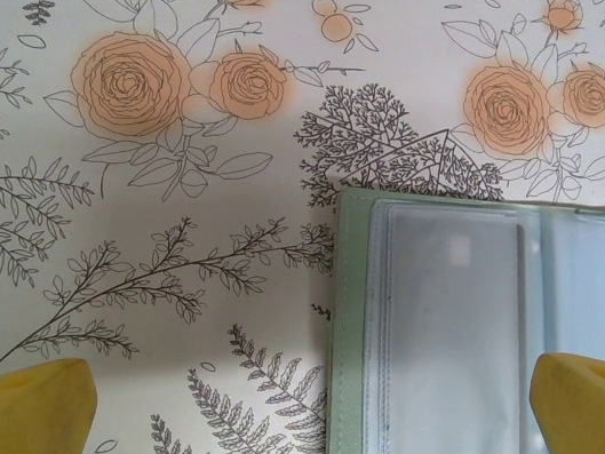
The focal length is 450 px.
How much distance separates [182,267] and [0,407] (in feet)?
0.274

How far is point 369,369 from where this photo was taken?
0.524ft

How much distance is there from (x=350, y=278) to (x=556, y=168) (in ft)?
0.328

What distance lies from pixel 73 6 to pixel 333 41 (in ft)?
0.312

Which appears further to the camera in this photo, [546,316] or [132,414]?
[546,316]

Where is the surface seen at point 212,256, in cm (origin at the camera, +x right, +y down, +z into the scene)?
(-3.1, 1.0, 15.5)

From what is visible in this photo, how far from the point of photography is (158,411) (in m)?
0.147

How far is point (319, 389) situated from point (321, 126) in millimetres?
95

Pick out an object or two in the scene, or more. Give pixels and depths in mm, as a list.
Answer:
- grey-green cover (353, 339): 160 mm

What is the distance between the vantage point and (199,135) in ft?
0.519

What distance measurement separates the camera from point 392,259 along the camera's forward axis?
0.543 ft

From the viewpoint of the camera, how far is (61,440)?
3.31 inches

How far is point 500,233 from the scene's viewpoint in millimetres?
174

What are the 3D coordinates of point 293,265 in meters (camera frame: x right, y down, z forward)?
(-0.003, 0.014, 0.159)

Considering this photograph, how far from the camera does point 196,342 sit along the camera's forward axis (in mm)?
151

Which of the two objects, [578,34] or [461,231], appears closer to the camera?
[461,231]

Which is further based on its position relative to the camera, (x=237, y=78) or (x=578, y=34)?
(x=578, y=34)

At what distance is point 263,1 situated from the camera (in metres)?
0.168
